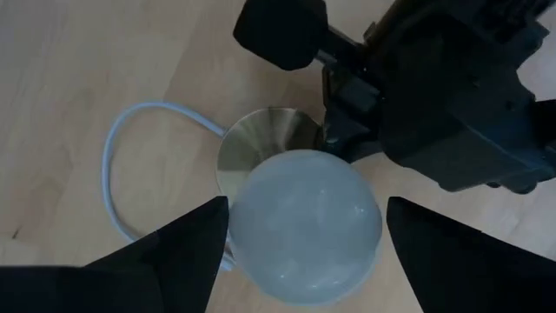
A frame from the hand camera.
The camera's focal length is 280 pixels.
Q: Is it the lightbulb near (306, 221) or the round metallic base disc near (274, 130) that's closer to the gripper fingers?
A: lightbulb
